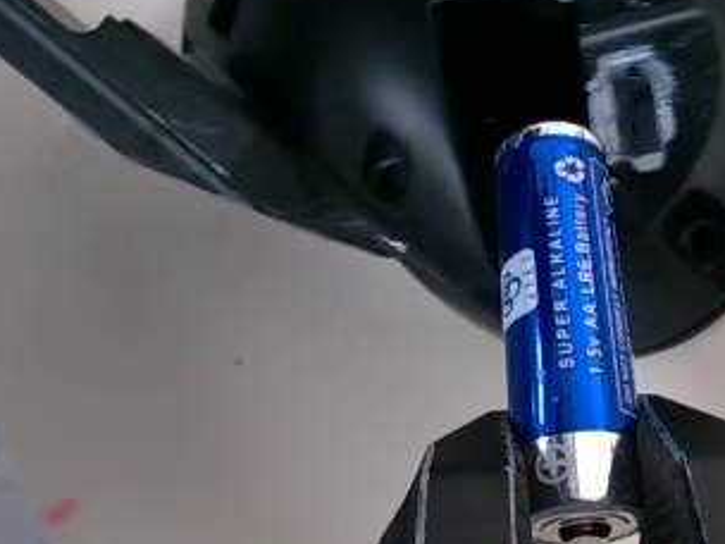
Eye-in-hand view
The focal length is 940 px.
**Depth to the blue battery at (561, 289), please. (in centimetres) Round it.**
Roughly 11 centimetres

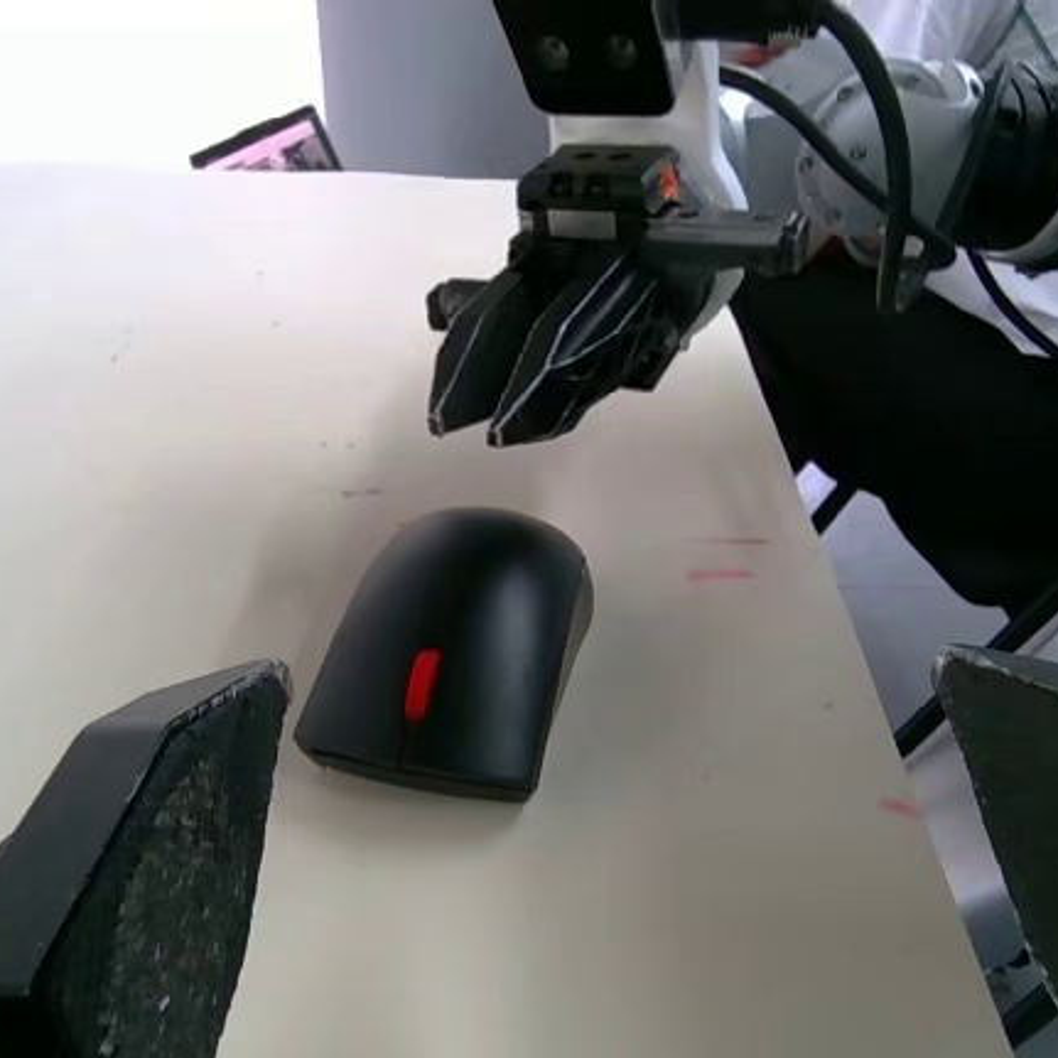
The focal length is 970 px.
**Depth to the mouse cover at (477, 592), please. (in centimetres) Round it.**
Roughly 24 centimetres

